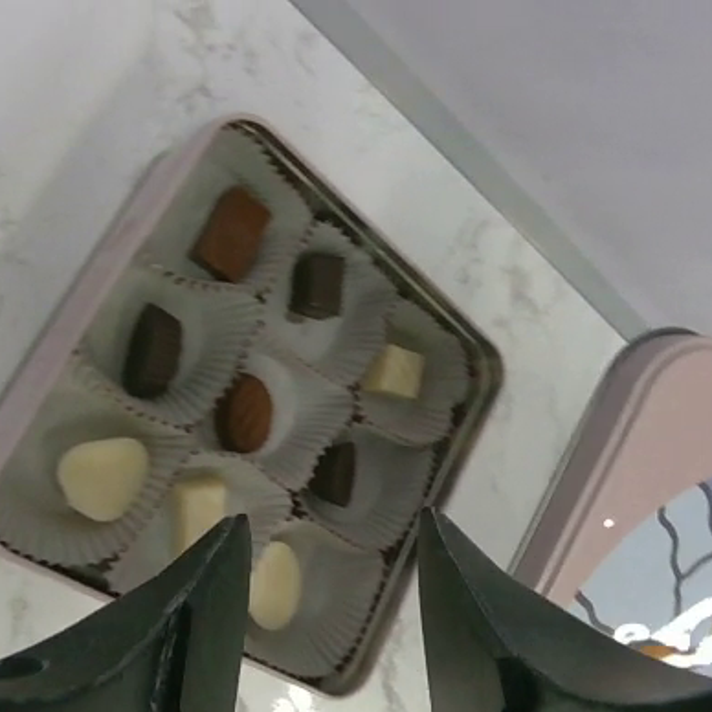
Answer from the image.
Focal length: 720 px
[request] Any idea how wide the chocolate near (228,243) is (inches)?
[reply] 0.9 inches
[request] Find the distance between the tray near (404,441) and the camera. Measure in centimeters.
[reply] 35.0 centimeters
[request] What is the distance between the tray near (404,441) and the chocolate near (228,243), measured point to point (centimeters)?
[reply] 12.5 centimeters
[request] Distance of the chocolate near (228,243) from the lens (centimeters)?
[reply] 29.4 centimeters
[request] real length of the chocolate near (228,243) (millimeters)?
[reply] 39 millimeters
